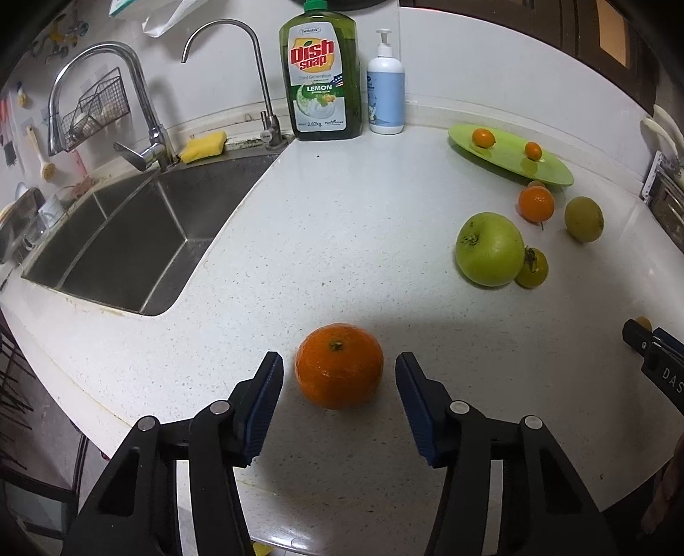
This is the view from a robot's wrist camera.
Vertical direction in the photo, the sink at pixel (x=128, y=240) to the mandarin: down.
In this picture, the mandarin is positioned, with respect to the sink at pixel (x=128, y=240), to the right.
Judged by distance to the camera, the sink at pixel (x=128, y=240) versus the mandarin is farther.
